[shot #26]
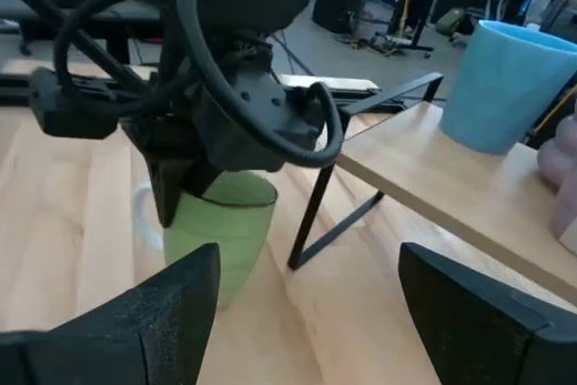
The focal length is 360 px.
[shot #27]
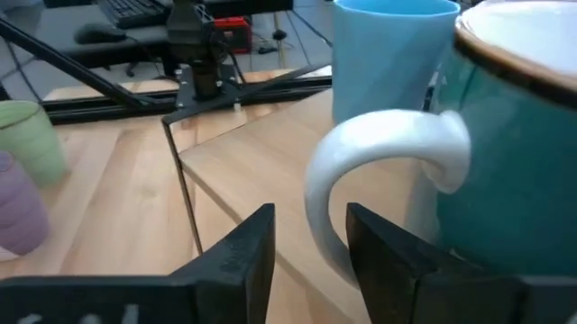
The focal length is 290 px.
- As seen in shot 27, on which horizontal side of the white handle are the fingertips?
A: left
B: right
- A
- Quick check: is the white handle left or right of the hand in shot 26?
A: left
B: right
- A
